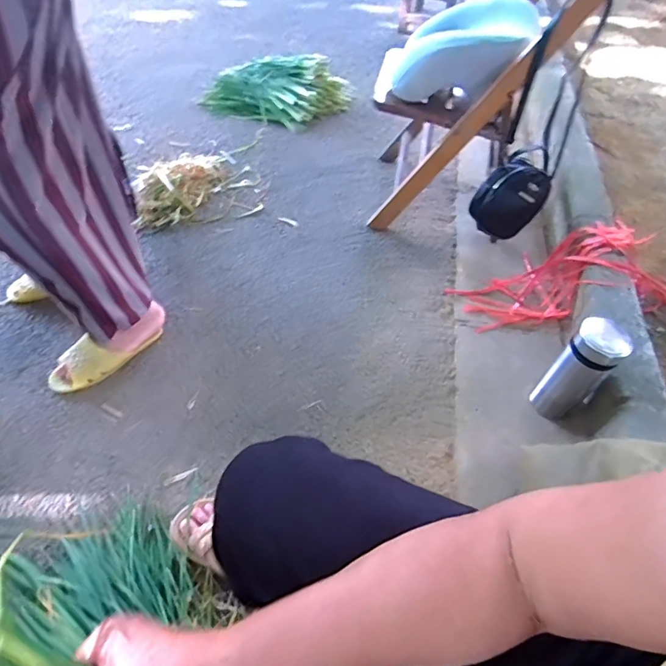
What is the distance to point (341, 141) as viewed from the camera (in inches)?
60.54

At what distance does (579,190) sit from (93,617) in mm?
1421

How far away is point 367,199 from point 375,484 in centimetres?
106.4

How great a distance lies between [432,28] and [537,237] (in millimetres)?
584

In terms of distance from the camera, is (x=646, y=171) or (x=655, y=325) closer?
(x=655, y=325)

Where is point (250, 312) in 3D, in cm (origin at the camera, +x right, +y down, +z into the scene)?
(-19.1, -4.7, 108.1)

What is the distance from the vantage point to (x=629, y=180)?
1.335 metres

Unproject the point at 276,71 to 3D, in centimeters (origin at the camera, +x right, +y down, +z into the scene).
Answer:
(-19.3, -89.6, 160.5)

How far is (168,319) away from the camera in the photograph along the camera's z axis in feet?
3.491

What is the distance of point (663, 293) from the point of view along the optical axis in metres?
1.033

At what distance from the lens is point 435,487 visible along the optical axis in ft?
2.759

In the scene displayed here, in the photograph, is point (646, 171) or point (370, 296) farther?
point (646, 171)

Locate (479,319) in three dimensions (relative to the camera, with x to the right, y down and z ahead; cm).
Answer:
(33.9, -3.2, 108.3)

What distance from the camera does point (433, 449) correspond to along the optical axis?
0.877 metres

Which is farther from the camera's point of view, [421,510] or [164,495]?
[164,495]

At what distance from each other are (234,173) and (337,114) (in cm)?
47.8

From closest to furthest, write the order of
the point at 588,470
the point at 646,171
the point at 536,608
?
the point at 536,608
the point at 588,470
the point at 646,171

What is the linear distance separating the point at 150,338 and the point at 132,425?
20.3 centimetres

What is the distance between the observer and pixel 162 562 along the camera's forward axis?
0.739 m

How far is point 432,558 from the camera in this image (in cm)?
31.2

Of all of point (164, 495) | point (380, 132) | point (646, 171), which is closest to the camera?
point (164, 495)

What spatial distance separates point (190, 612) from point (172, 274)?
745 millimetres

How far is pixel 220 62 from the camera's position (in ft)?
6.182
